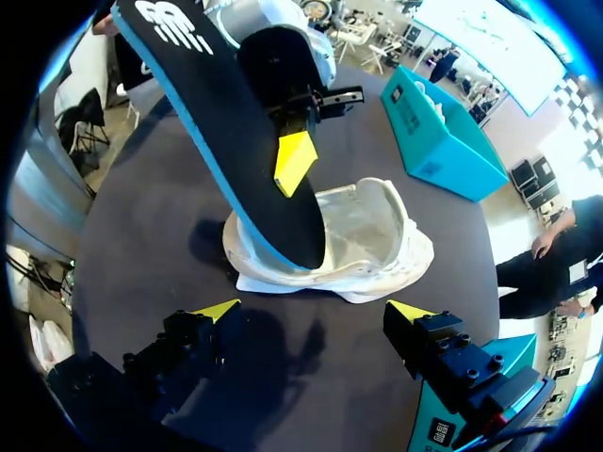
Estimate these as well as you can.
* **which nearer point (229, 266) or the black insole at (236, 141):** The black insole at (236, 141)
* **point (217, 229) or point (295, 136) farther away:** Point (217, 229)
* **measured depth of point (159, 271):** 20.6 cm
